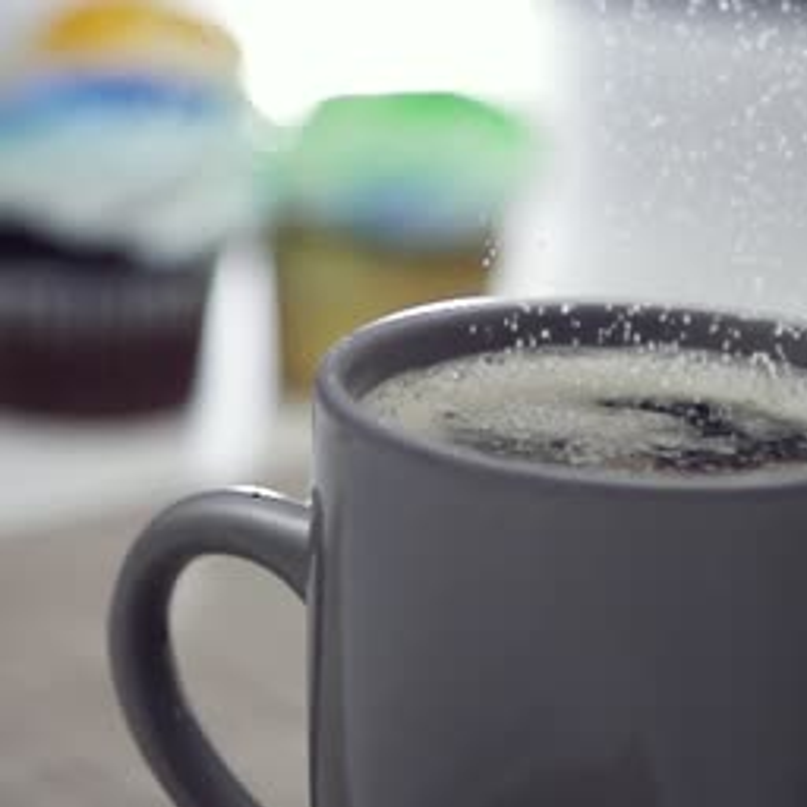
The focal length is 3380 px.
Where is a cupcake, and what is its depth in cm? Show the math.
Pixel: (389, 212)
Edge pixels: (282, 360), (490, 105)
Size in the image = √((490 - 282)² + (360 - 105)²) = 329 px
True size ≈ 8.0 cm
Distance from the camera = focal length × true size / size in the image = 3380 × 8.0 / 329 = 82.2 cm
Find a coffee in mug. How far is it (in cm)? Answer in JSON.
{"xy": [641, 411], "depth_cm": 47.0}
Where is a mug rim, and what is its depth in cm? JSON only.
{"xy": [622, 480], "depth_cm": 42.9}
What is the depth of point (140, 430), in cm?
78.2
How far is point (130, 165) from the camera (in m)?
0.777
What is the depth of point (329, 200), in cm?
81.6
